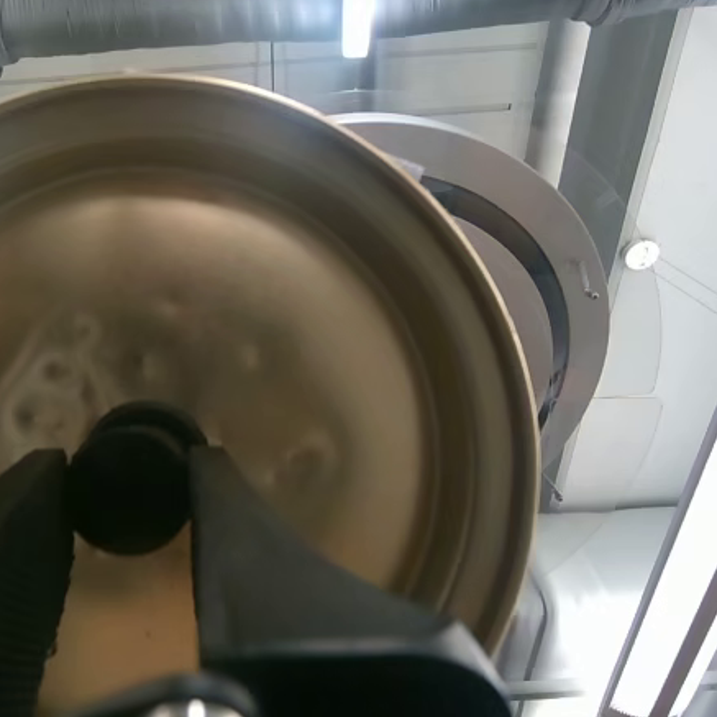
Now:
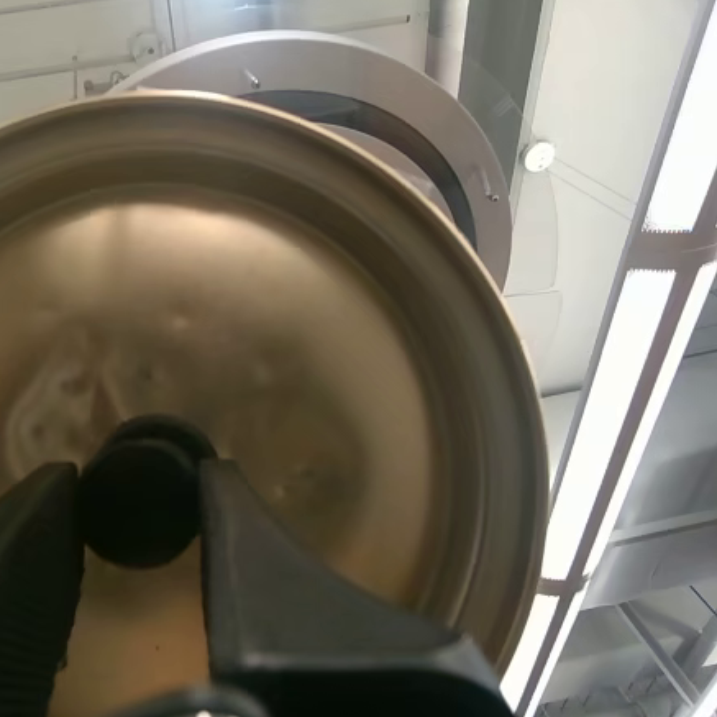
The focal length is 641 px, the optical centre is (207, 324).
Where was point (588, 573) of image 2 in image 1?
[676, 714]
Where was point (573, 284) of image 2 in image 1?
[672, 391]
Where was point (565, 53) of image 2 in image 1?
[677, 152]
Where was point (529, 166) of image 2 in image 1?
[630, 263]
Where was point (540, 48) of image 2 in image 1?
[650, 146]
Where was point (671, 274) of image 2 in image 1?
out of view
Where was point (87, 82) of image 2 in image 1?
hidden
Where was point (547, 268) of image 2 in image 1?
[646, 372]
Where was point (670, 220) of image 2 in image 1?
out of view
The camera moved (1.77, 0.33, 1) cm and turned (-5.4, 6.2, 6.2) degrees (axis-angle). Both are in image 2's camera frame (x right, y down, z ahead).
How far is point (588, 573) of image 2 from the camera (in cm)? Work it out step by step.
In image 1: (676, 714)
Lens distortion: small
Without the rotation = (676, 714) rotated by (5.4, -6.2, -6.2) degrees = (590, 570)
Parallax in y = 570 - 573 = -3 px, too small to triangulate
Depth by eye: about 195.2 cm
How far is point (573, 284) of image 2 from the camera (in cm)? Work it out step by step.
In image 1: (672, 391)
Lens distortion: too large to triangulate
Depth by eye: about 210.1 cm
